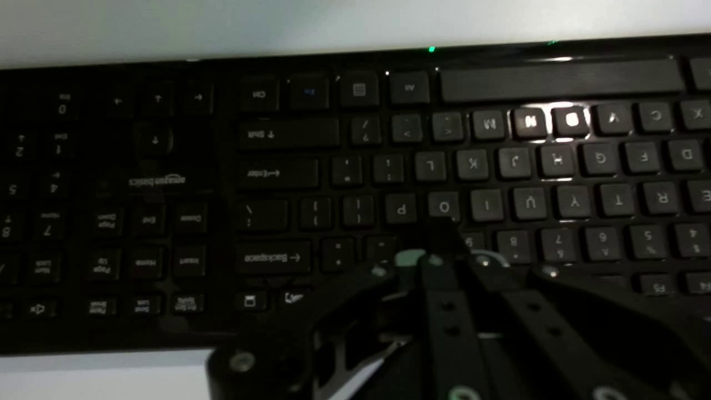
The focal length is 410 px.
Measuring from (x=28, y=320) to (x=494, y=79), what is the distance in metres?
0.234

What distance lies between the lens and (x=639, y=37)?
0.198 metres

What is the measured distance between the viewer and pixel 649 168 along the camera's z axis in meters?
0.180

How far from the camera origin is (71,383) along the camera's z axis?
0.191 meters

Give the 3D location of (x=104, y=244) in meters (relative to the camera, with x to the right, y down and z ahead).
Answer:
(-0.114, 0.019, 0.183)

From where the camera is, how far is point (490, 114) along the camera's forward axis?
0.188 m

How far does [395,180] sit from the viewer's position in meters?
0.183

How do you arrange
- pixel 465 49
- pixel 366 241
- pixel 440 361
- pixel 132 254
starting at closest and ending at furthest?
pixel 440 361
pixel 366 241
pixel 132 254
pixel 465 49

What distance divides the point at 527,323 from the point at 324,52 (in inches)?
6.57

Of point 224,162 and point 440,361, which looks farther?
point 224,162

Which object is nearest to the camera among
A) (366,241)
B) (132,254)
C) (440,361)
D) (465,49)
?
(440,361)

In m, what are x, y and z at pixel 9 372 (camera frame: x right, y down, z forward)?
(-0.164, 0.081, 0.192)

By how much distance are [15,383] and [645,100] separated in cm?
32.3

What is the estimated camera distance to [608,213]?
17.6cm

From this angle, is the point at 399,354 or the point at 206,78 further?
the point at 206,78

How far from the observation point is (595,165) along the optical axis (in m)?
0.181

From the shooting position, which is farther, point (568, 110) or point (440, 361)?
point (568, 110)

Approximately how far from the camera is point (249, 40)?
8.49 inches

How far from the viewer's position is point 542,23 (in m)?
0.212

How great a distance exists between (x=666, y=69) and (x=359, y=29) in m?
0.148

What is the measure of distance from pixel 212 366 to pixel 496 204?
5.31 inches

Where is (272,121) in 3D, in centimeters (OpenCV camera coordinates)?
(-4.0, -3.7, 19.0)

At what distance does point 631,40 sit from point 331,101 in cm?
14.8
